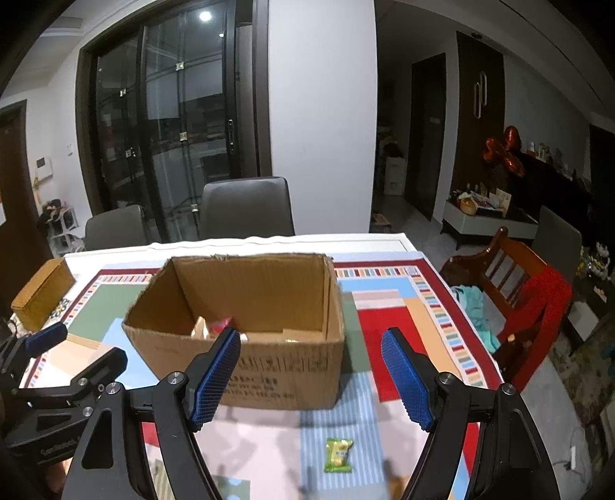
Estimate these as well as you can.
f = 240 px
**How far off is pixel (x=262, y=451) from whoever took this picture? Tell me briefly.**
Approximately 0.7 feet.

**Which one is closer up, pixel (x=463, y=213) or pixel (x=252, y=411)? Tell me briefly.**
Pixel (x=252, y=411).

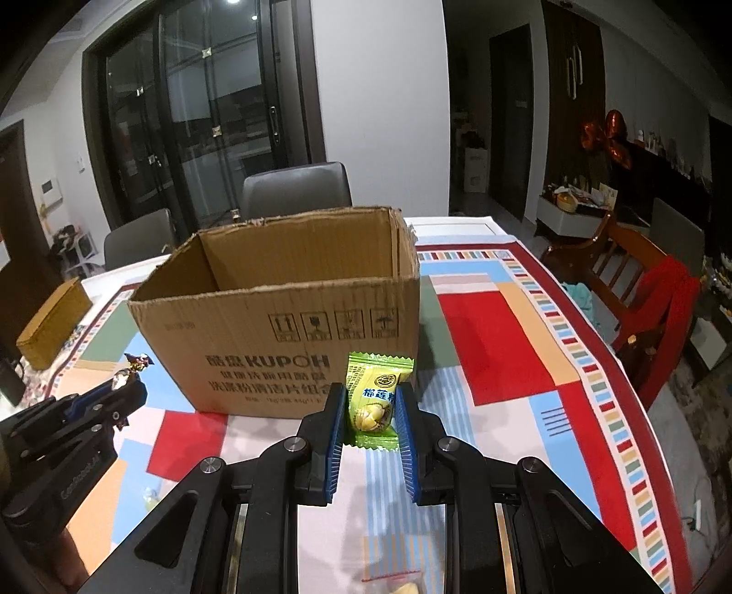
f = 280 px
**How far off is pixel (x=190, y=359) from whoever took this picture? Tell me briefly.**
Approximately 0.7 feet.

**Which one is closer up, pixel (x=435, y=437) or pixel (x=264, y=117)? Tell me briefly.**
Pixel (x=435, y=437).

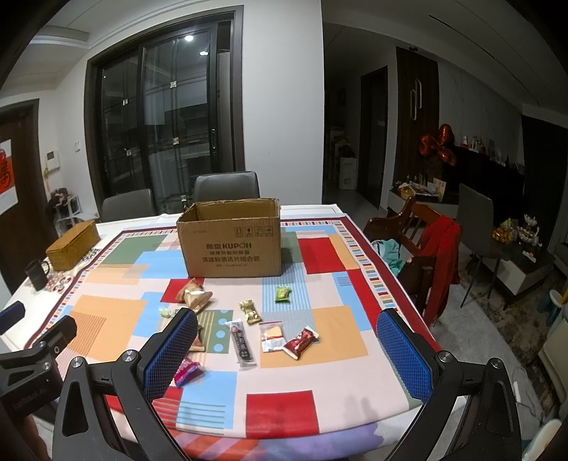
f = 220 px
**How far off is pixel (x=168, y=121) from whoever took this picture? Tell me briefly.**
Approximately 4.6 feet.

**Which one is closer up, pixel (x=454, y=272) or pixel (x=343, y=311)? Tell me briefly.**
Pixel (x=343, y=311).

